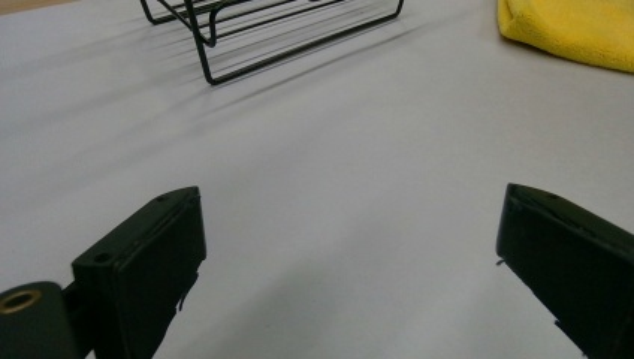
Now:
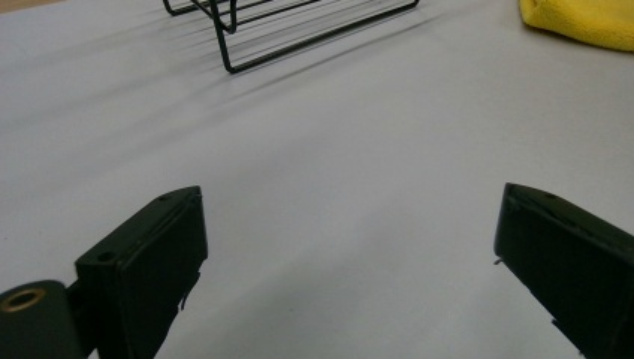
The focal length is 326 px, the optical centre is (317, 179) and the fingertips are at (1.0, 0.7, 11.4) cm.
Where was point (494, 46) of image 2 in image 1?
[472, 58]
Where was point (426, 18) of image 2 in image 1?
[407, 29]
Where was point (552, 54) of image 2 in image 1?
[527, 66]
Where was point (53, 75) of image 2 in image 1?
[30, 85]
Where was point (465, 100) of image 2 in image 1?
[445, 112]
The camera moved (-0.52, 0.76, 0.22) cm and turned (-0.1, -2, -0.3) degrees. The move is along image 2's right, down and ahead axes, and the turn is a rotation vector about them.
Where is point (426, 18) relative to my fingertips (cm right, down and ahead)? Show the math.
Match in image 1: (407, 29)
Lens distortion: small
Corrected for the turn = (407, 29) rotated by (0.1, 2, 0.3) degrees = (420, 27)
Shift in y = 27 - 18 = 9 px, too small to triangulate
Depth by eye ≈ 29.1 cm
Right of the camera ≈ 9.9 cm
Down from the camera ≈ -14.5 cm
From the fingertips = (right, down, depth) - fingertips = (9.9, -14.5, 29.1) - (1.0, 0.7, 11.4) = (8.9, -15.2, 17.7) cm
Is that point where the fingertips would close? no
